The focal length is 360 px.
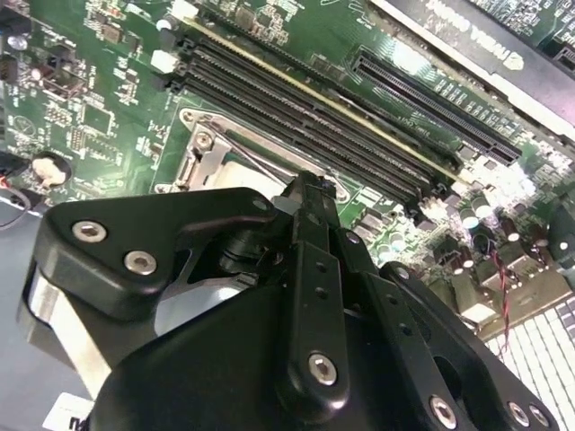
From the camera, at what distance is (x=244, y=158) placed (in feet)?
0.62

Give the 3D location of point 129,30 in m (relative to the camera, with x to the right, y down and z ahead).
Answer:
(-0.071, -0.084, 0.162)

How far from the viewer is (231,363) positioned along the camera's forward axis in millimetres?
64

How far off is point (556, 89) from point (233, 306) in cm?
9.4

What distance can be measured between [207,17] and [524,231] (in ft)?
0.65

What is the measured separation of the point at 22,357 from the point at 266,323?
0.594ft

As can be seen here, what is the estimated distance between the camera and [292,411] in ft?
0.20

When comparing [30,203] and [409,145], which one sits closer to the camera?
[409,145]

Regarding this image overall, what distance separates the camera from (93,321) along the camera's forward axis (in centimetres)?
6.6

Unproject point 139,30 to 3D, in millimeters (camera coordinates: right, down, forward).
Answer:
(-67, -84, 161)

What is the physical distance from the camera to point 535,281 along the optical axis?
0.20 metres

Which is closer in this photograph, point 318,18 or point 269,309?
point 269,309

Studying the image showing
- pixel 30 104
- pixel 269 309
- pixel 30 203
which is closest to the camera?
pixel 269 309

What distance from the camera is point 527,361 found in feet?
0.60

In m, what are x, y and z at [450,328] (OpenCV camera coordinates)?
(0.046, 0.032, 0.098)

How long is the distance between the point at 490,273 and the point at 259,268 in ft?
0.54

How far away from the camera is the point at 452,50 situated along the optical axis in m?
0.09

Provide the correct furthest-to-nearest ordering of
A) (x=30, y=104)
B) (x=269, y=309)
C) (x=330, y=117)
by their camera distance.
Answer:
1. (x=30, y=104)
2. (x=330, y=117)
3. (x=269, y=309)

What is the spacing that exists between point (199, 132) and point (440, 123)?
0.381 ft

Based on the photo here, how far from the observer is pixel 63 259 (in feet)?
0.21

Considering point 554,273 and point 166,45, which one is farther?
point 554,273

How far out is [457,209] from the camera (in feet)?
0.65

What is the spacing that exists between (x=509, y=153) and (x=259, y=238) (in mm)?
129
